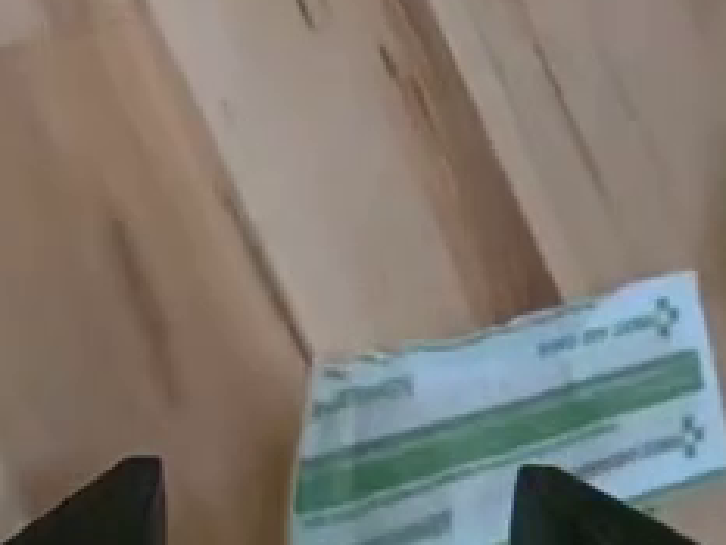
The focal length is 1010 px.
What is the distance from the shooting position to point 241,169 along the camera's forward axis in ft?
0.450

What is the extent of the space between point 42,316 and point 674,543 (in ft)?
0.248

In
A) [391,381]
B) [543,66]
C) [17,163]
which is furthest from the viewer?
[543,66]

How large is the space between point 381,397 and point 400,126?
0.040 metres

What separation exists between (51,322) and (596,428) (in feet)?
0.281

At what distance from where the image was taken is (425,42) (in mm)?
157

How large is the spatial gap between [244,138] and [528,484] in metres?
0.062

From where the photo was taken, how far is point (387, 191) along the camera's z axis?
0.149m

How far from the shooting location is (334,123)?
14.6 centimetres

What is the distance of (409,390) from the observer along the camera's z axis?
0.144 meters

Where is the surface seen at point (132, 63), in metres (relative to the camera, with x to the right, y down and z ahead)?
(-0.030, -0.027, 0.132)

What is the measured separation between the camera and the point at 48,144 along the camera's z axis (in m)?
0.124

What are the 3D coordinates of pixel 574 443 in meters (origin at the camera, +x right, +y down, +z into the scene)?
(0.032, 0.026, 0.156)

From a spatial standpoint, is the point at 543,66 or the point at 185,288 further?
the point at 543,66

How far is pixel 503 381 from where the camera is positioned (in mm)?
152

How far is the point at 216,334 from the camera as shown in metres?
0.131

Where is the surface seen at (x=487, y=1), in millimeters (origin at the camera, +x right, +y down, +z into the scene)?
(19, -43, 165)

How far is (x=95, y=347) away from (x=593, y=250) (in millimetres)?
84

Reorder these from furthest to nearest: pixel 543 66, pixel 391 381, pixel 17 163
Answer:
pixel 543 66 → pixel 391 381 → pixel 17 163

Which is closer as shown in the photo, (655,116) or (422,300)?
(422,300)

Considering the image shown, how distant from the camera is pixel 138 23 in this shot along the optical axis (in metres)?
0.134

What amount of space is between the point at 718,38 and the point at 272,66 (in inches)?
3.60

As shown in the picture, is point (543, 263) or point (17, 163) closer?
point (17, 163)
